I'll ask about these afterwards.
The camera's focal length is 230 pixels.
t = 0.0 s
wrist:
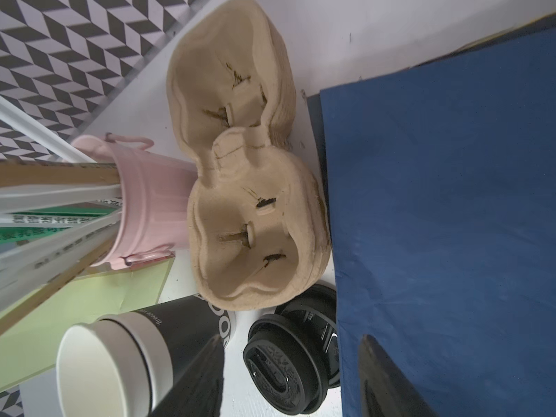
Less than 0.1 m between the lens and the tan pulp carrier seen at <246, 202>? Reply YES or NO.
NO
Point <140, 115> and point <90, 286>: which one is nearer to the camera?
point <90, 286>
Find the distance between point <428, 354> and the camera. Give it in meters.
0.126 m
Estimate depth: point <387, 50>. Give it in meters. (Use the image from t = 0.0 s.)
0.192 m
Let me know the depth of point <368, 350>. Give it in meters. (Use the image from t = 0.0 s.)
0.077 m
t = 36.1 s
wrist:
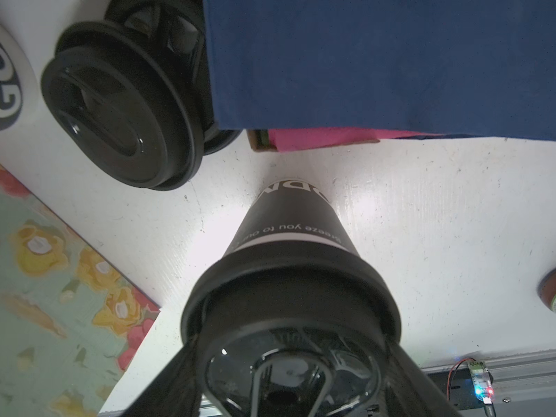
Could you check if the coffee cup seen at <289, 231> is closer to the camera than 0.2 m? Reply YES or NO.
YES
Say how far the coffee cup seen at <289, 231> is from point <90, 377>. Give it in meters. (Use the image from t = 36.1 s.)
0.199 m
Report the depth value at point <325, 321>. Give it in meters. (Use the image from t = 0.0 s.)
0.190 m
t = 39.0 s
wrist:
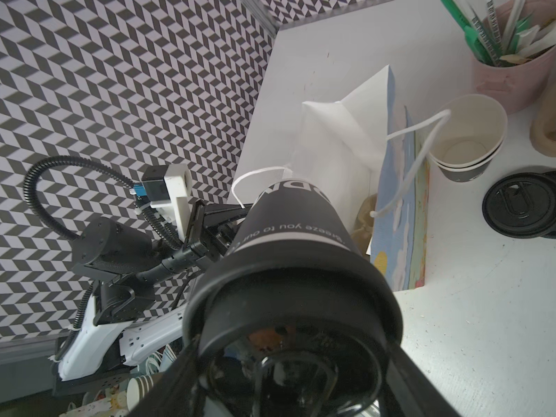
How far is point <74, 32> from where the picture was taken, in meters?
0.507 m
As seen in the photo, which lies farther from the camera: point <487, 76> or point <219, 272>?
point <487, 76>
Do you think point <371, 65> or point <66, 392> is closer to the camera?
point <66, 392>
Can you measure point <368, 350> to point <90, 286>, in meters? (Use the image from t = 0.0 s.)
0.255 m
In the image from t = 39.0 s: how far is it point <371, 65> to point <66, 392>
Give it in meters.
0.861 m
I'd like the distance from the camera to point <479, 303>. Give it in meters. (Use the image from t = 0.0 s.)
0.117 m
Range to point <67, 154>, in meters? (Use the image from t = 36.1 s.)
0.176 m
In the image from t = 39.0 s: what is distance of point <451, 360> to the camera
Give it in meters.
0.359 m
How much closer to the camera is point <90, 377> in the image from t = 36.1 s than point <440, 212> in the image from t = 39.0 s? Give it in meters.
0.235 m
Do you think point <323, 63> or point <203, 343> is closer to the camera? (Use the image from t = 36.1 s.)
point <203, 343>
